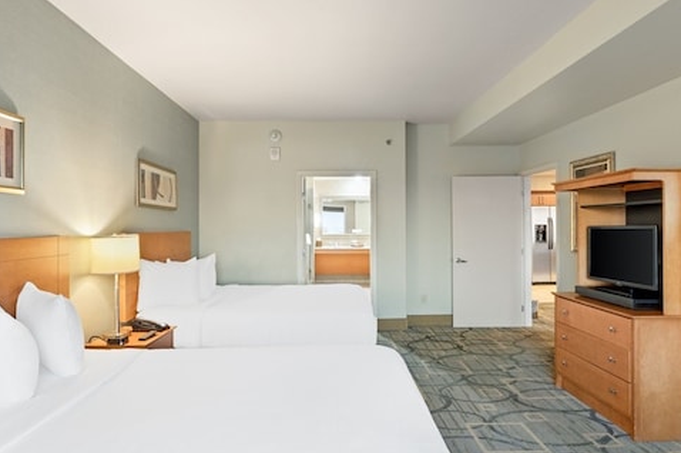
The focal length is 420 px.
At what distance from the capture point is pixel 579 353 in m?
3.34

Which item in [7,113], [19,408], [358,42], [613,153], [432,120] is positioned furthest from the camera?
[432,120]

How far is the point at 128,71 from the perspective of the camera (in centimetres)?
369

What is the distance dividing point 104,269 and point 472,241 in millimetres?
4567

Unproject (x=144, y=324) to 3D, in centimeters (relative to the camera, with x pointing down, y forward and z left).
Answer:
(74, 317, 147)

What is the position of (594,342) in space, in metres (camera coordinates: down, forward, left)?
(0.87, 3.14, -1.89)

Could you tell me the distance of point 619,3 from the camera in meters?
2.48

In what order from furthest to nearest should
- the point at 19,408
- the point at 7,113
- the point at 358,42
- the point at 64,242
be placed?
1. the point at 358,42
2. the point at 64,242
3. the point at 7,113
4. the point at 19,408

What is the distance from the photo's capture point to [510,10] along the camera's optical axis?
9.17 ft

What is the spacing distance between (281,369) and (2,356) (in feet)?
3.80

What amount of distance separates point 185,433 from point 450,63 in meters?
3.44

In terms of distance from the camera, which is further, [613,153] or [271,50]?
[613,153]

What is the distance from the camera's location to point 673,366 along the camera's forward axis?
273cm

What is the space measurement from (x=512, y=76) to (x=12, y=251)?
3.98 metres

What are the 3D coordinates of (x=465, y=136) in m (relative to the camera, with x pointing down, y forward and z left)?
(-1.13, 5.34, -1.56)

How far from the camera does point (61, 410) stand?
5.30 feet

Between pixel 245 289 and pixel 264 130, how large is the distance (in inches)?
88.9

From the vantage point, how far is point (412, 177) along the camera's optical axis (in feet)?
19.7

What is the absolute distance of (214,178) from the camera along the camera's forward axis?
18.5ft

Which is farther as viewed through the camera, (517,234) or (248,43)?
(517,234)

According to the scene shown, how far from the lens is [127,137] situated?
3660 millimetres

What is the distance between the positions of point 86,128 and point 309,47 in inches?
68.6

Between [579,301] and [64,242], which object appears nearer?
[64,242]
